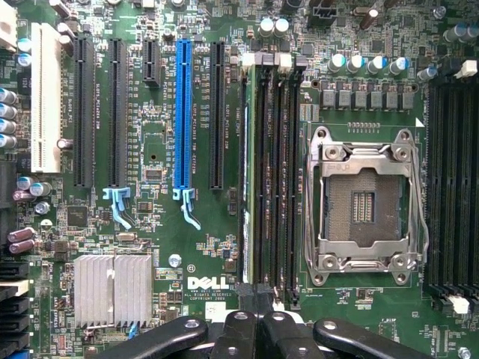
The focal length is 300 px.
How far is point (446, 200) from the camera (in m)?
0.193
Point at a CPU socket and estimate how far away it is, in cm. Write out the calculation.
Position in the image: (363, 186)
Opposite edges: (363, 143), (363, 271)
Size in pixels = 271 - 143 = 128 px
Actual size ≈ 8.3 cm
Distance = focal length · actual size / size in pixels = 300 · 8.3 / 128 = 19.5 cm
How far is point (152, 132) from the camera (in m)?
0.187
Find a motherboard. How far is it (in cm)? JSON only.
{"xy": [203, 151], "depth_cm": 18.9}
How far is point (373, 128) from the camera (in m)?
0.194
